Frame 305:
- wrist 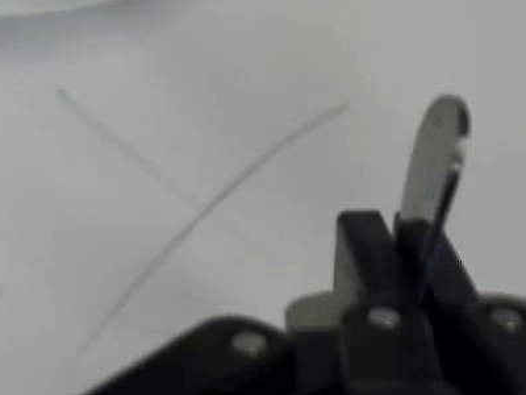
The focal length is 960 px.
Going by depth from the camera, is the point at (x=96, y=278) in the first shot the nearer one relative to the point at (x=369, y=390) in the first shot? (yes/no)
No.

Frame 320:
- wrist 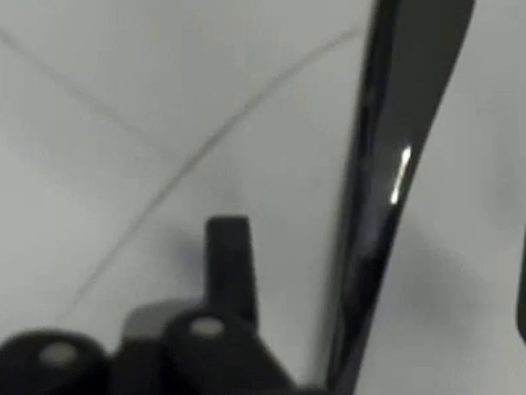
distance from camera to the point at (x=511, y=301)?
0.200 m.

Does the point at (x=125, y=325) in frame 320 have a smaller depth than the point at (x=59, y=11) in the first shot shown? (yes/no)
Yes.

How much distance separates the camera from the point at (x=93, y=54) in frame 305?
0.204 m.

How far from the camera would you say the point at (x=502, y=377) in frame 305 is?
0.118 m.

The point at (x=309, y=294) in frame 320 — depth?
0.188 m.

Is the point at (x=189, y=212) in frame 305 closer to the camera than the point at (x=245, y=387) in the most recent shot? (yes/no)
No.

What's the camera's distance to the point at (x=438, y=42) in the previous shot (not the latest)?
0.228 m.

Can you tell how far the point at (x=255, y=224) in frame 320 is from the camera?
0.183 m.

